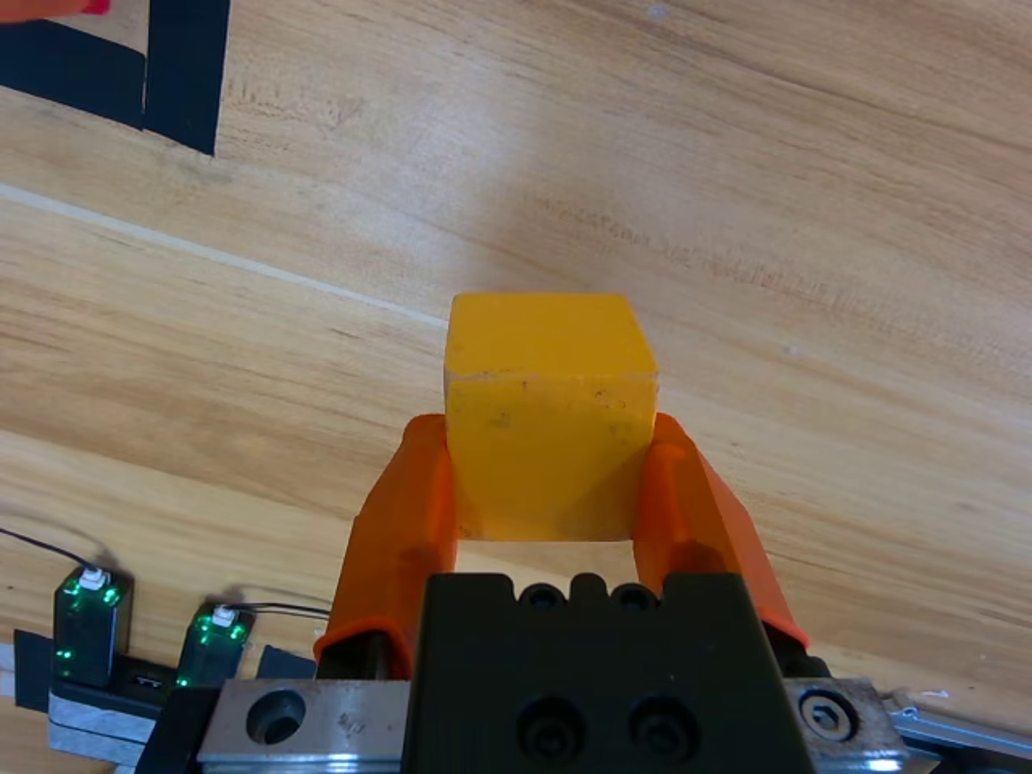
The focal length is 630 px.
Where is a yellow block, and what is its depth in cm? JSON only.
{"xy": [550, 371], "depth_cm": 12.1}
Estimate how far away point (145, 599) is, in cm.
26.5
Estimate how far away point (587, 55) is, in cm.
16.6
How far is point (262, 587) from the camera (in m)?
0.26
